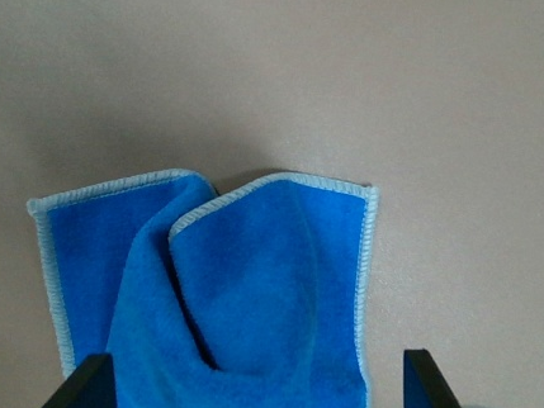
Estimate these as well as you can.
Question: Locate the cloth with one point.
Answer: column 240, row 317

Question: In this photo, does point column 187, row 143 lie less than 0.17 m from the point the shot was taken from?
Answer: No

